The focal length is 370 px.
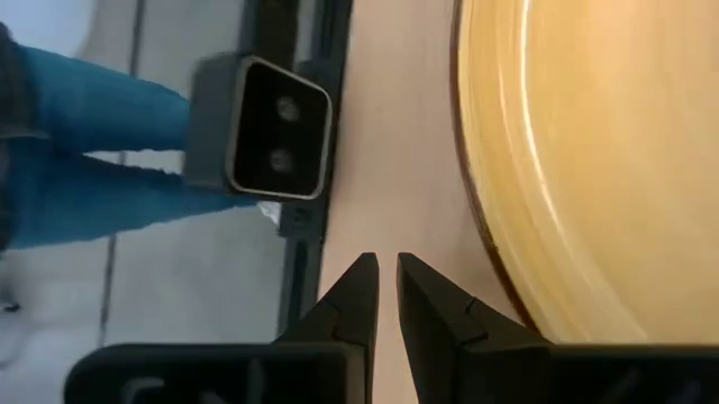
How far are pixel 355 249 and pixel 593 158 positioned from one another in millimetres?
86

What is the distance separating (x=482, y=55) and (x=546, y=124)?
32mm

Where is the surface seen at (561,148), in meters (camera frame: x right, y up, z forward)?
(0.061, 0.017, 0.109)

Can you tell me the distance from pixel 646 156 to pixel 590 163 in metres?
0.013

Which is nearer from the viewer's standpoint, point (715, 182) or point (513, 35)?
point (715, 182)

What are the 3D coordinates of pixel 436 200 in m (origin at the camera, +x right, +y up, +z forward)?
(0.028, 0.001, 0.128)

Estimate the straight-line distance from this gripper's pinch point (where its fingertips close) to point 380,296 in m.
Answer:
0.034

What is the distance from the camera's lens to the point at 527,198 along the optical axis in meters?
0.113

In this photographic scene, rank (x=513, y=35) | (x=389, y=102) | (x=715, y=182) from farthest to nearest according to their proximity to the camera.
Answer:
(x=389, y=102) > (x=513, y=35) > (x=715, y=182)

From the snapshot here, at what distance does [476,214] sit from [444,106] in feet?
0.131

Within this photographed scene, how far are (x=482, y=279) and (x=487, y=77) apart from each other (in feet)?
0.220

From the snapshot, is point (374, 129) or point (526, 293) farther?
point (374, 129)

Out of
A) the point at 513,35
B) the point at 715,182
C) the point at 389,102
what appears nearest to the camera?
the point at 715,182

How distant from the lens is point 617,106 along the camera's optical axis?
0.102 m

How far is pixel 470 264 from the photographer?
0.122m

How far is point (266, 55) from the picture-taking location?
4.65 inches

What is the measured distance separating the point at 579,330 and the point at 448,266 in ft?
0.137

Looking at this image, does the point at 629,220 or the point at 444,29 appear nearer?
the point at 629,220

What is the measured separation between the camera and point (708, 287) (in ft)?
0.298

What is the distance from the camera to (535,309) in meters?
0.111

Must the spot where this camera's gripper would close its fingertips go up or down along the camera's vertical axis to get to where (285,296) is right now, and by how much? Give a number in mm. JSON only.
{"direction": "down", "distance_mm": 23}

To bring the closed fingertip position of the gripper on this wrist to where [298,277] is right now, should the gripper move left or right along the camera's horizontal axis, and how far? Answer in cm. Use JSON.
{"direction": "left", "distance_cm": 3.7}

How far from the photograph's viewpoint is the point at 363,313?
0.069m

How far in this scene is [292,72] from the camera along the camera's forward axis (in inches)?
4.88

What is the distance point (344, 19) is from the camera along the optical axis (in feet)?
0.486

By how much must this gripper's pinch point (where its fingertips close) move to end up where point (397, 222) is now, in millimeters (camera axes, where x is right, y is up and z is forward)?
(4, 11, 27)

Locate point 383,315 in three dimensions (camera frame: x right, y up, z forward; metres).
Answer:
(0.010, -0.043, 0.138)
